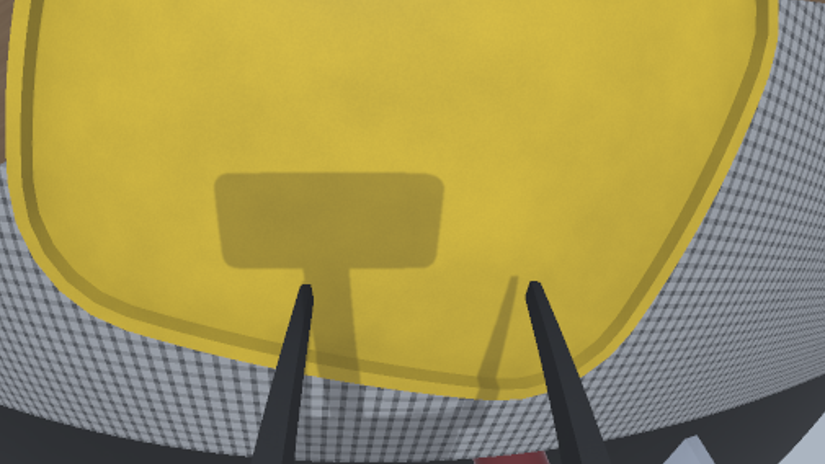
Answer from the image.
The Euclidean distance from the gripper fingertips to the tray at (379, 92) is 65 millimetres.
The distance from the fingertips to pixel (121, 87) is 118 millimetres.
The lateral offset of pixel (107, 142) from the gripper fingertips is 102 millimetres to the left.
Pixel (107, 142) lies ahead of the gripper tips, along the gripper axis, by 13 millimetres.
